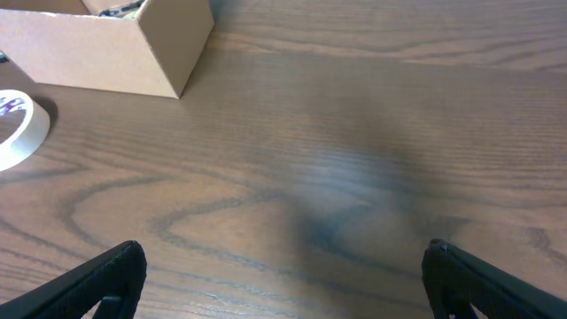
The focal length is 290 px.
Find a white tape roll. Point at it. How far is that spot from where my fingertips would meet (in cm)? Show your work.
Where the fingertips would meet: pixel (280, 263), depth ≈ 9.5 cm
White tape roll: pixel (22, 143), depth ≈ 28.7 cm
Forward = object depth − fingertip depth = 28.7 − 9.5 = 19.2 cm
Right of the fingertips ≈ -26.1 cm
Down from the fingertips ≈ -5.0 cm
Distance = √(forward² + right² + down²) = √(19.2² + (-26.1)² + (-5.0)²) = 32.8 cm
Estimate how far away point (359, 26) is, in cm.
36.6
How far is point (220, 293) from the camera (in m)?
0.222
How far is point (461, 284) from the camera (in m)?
0.075
